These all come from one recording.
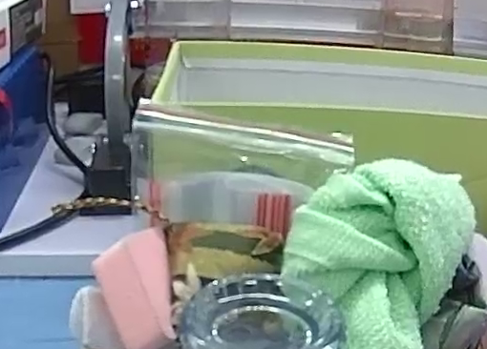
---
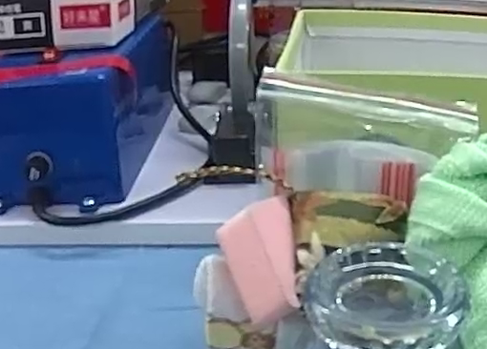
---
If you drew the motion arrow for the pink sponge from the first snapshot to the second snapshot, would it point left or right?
right
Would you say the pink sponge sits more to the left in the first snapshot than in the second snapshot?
yes
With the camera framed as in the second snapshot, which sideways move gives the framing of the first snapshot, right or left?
right
